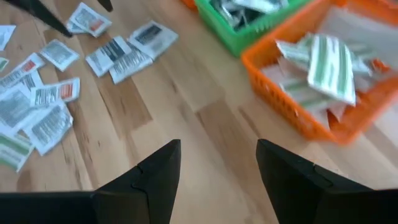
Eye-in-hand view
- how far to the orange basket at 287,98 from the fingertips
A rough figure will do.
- 9 centimetres.
